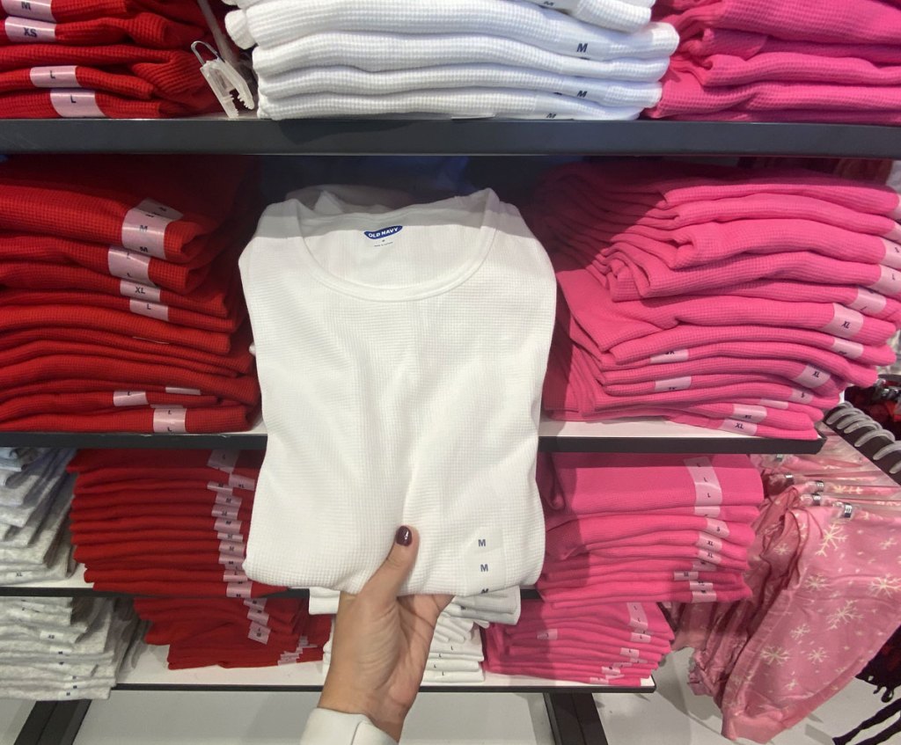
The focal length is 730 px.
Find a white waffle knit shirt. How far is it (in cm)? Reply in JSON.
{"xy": [437, 52], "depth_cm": 49.1}
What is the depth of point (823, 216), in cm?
58.8
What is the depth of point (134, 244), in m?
0.59
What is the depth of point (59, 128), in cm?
53.4
